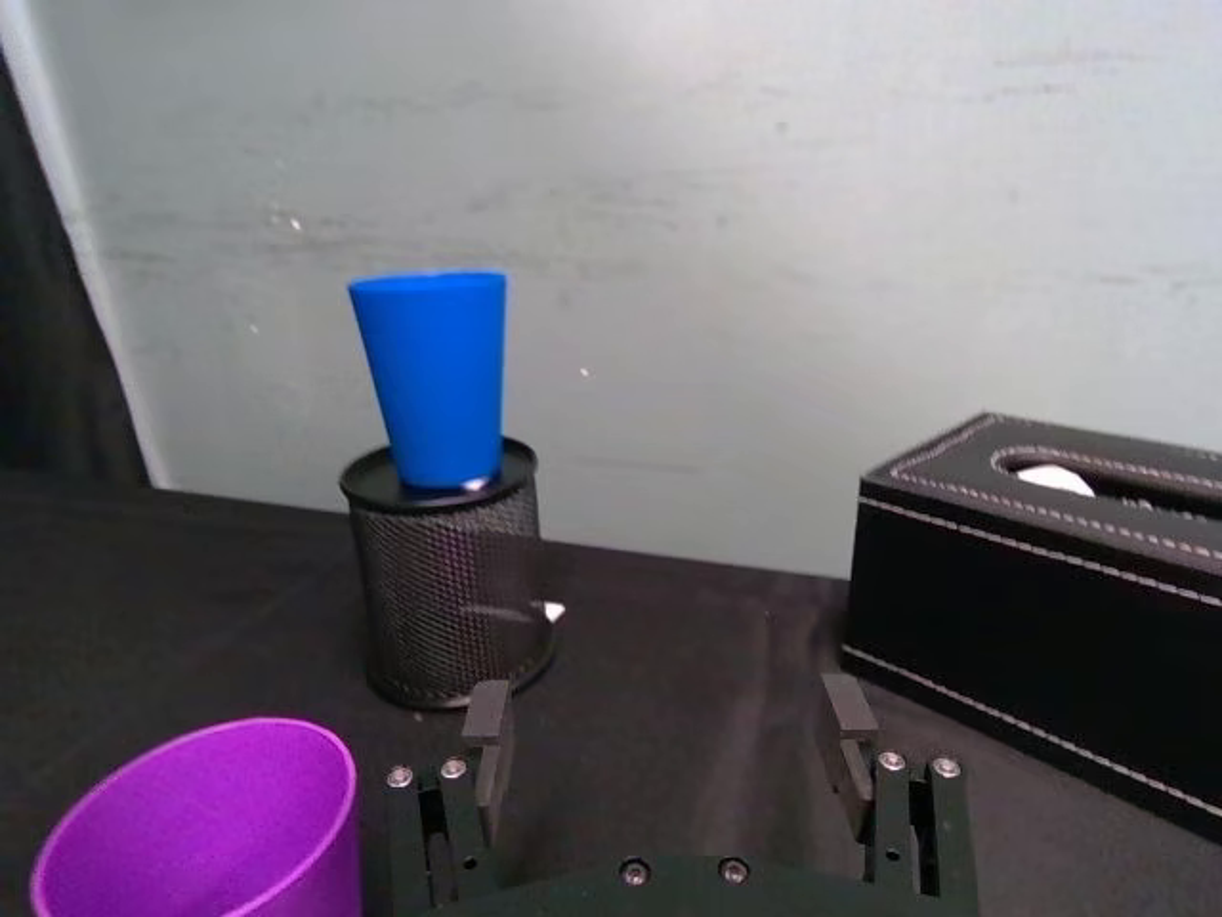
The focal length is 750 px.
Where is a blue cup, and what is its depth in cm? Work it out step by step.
Location: (430, 325)
Endpoints: (375, 381), (501, 381)
Size in pixels = 501 - 375 = 126 px
Real size: about 4.9 cm
Depth = focal length * real size / size in pixels = 750 * 4.9 / 126 = 29.2 cm
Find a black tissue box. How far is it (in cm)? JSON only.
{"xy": [1051, 616], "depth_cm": 26.5}
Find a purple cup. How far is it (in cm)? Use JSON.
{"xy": [231, 822], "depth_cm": 19.2}
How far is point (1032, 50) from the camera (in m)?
0.519
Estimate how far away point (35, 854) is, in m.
0.254
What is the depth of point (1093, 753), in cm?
26.9
